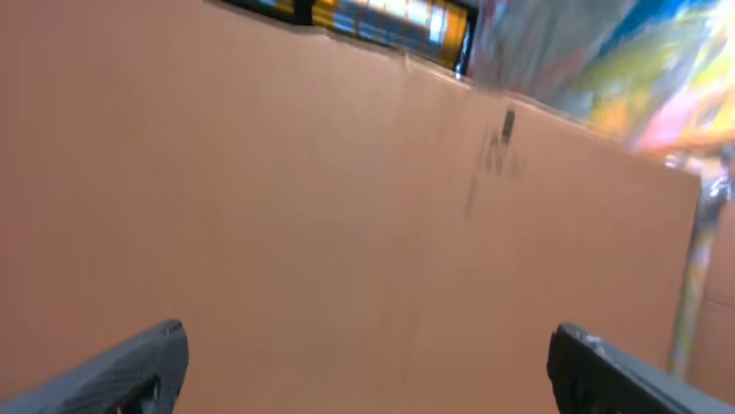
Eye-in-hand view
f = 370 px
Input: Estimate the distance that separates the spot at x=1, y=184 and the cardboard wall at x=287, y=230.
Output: ~42cm
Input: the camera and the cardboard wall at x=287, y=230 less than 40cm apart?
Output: no
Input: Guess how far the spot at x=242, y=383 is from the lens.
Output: ~63cm
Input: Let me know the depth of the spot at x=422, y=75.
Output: ~67cm
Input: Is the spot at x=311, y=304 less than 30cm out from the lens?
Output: no
